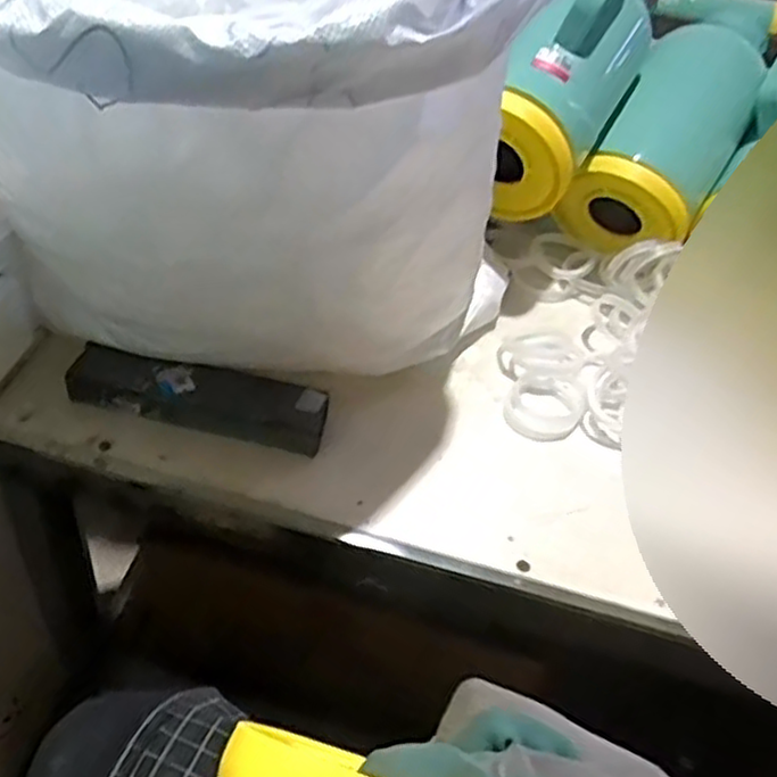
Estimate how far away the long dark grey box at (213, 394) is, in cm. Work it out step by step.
Endpoints: (70, 365), (324, 425)
Real span ≈ 20.6 cm
Apparent span = √((324 - 70)² + (425 - 365)²) = 261 px
Focal length ≈ 800 px
Depth = focal length × real span / apparent span = 800 × 20.6 / 261 = 63.1 cm
